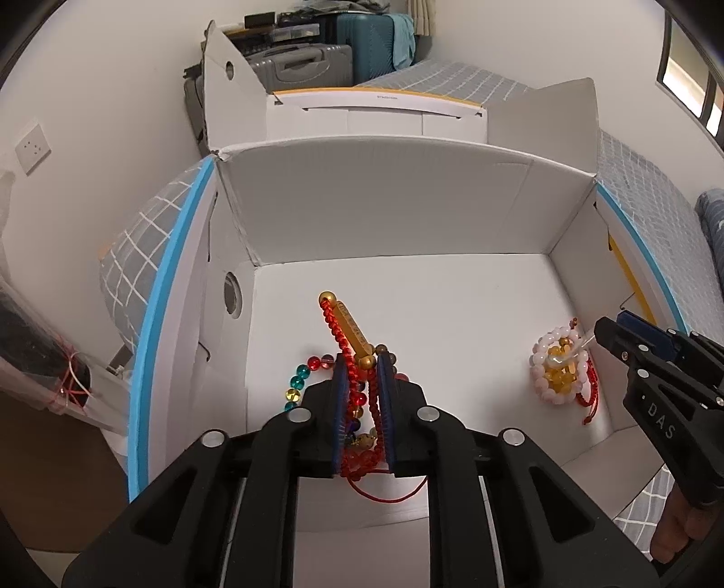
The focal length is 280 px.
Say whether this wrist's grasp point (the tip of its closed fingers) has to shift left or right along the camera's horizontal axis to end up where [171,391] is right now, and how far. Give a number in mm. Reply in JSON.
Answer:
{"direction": "left", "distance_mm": 77}

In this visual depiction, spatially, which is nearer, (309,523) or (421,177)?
(309,523)

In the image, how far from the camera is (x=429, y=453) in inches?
2.50

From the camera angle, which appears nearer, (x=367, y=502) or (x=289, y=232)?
(x=367, y=502)

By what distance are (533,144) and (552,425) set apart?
322 mm

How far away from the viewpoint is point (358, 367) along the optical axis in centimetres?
11.0

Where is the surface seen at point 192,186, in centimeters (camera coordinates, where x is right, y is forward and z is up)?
(-9.5, 12.8, 6.3)

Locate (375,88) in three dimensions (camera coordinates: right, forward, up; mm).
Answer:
(22, 324, 305)

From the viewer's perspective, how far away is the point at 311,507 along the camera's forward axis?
145mm

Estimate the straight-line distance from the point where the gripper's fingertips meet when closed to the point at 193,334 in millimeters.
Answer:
82

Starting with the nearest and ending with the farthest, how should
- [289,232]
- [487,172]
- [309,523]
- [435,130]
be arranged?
[309,523] < [487,172] < [289,232] < [435,130]

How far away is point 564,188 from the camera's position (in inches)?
7.61

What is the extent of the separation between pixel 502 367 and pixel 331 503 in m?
0.168

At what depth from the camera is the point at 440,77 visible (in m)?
0.687

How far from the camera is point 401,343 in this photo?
8.39 inches

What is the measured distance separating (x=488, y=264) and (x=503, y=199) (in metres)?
0.075

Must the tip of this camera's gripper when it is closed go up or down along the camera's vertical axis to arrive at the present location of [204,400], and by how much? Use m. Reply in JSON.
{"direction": "down", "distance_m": 0.019}

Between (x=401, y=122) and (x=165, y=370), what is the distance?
0.408m

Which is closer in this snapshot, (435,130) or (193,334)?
(193,334)

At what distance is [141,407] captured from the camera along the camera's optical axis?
70 mm

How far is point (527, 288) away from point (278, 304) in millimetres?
240

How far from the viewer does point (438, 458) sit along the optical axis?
0.057 m

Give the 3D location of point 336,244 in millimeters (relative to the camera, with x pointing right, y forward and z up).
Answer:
(-21, 237, 45)

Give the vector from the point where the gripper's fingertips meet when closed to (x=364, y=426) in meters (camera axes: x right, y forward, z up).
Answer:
(0.003, 0.045, -0.053)

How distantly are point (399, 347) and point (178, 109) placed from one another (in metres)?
0.813

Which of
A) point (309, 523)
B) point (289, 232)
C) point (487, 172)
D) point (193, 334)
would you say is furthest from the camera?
point (289, 232)

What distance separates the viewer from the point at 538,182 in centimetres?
19.0
